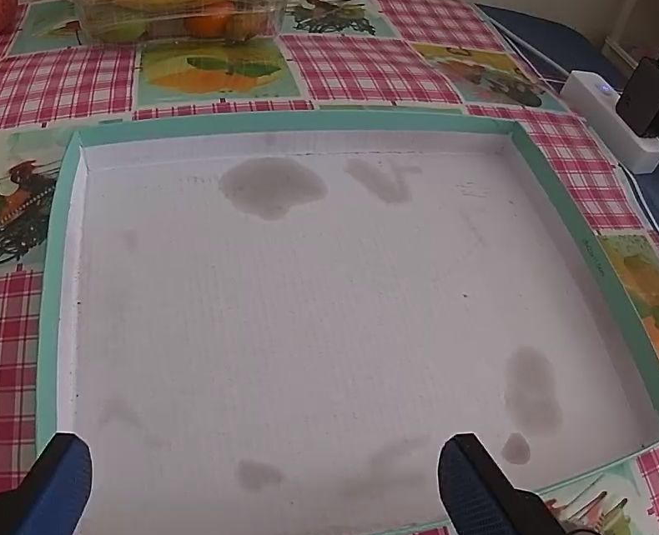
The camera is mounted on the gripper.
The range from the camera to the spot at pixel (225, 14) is 36 centimetres.
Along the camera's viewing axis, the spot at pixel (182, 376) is 21 centimetres out.
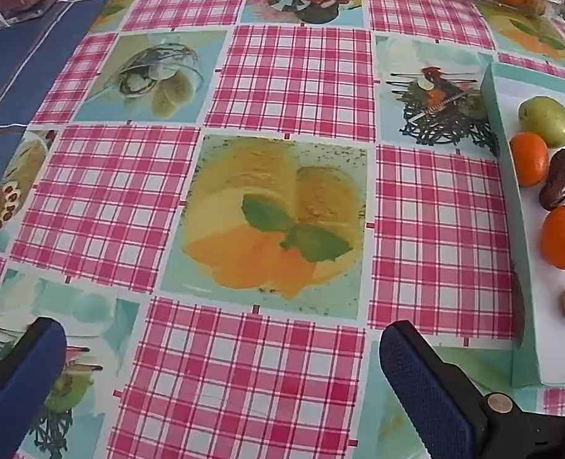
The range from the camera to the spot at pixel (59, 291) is 21 centimetres.
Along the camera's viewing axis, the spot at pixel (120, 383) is 18 centimetres out.
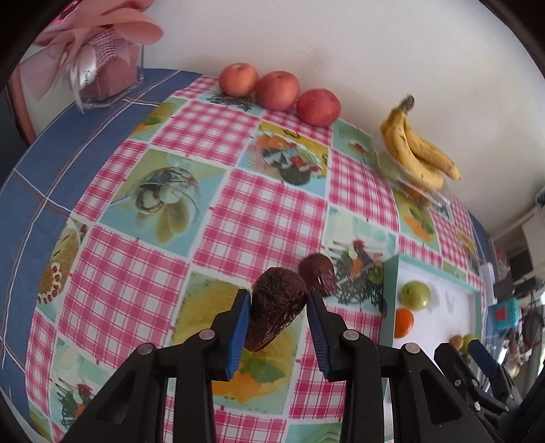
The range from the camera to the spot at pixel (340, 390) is 17 centimetres.
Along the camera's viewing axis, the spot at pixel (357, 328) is 20 centimetres out.
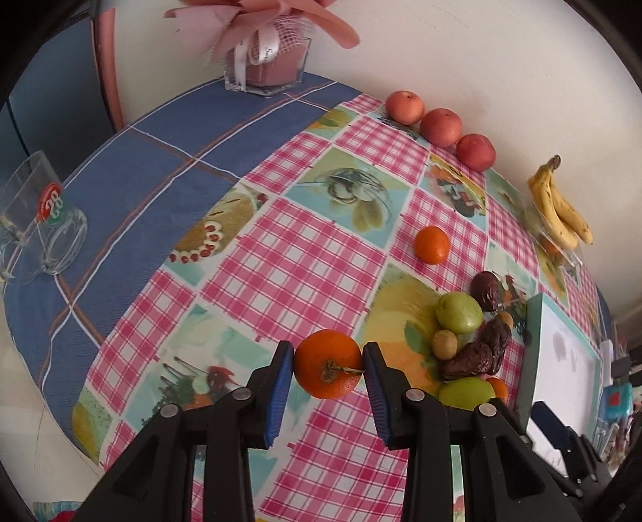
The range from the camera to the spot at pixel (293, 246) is 21 centimetres.
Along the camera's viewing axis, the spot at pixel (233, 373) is 16 centimetres out.
